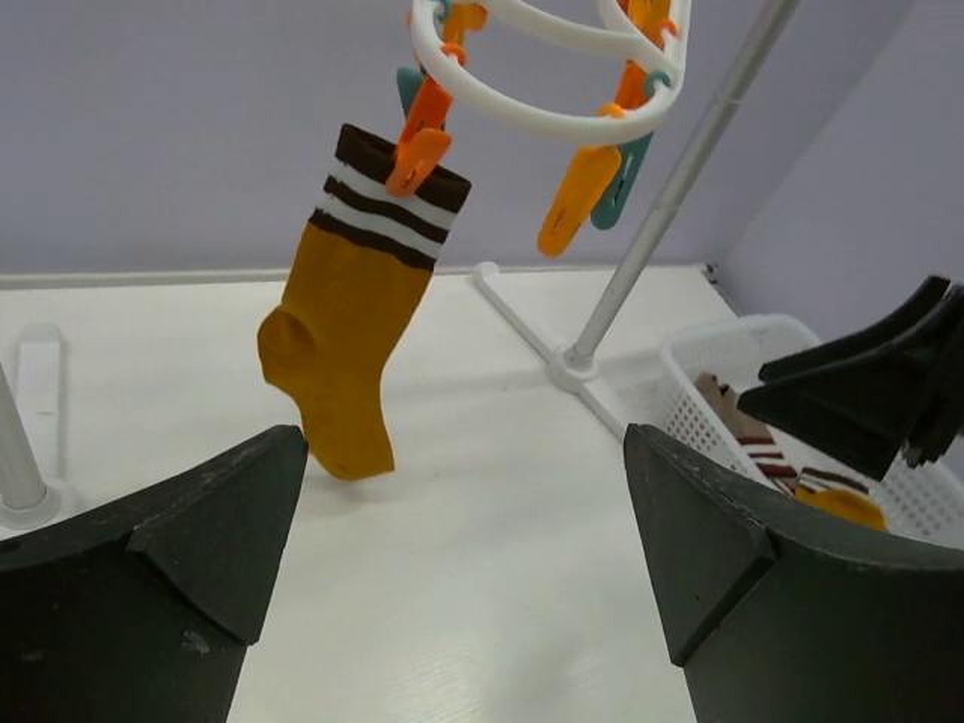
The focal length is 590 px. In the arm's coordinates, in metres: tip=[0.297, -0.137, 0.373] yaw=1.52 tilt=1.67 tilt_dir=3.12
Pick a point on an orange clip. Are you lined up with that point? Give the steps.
Orange clip: at (419, 143)
Where the gripper would land if it went straight down: below the image
Offset right in the image ≈ -0.024 m
Offset up in the image ≈ 0.161 m
Image right, in the arm's axes = (cos(yaw), sin(yaw)) = (cos(1.52), sin(1.52)) = (0.051, 0.999)
Image up, in the arm's axes = (-sin(yaw), cos(yaw)) = (-0.999, 0.051)
Move = offset right × image right + offset up × image up = -0.024 × (0.051, 0.999) + 0.161 × (-0.999, 0.051) = (-0.162, -0.016) m
New position = tip + move = (0.297, -0.137) + (-0.162, -0.016) = (0.135, -0.153) m
Length of the move = √((-0.162)² + (-0.016)²) = 0.163 m
Lined up (within 0.02 m)? 0.163 ≥ 0.02, so no
